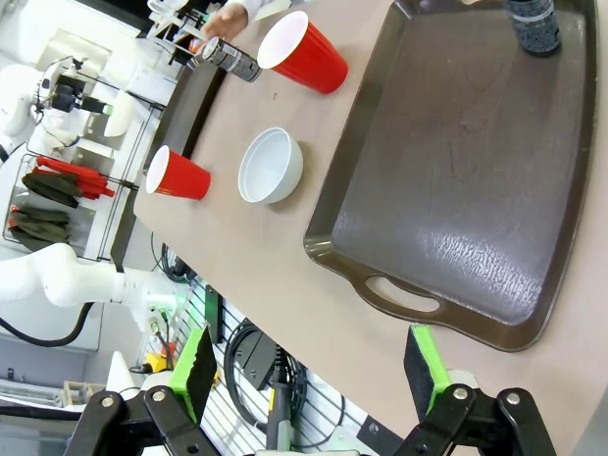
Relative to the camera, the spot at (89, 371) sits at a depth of 410.2 cm.
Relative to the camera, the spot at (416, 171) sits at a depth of 36.7 cm.
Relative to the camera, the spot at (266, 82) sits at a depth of 65.0 cm.
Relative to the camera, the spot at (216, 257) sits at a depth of 61.3 cm.
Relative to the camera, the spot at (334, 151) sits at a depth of 42.3 cm.
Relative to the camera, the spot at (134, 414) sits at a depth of 8.7 cm.
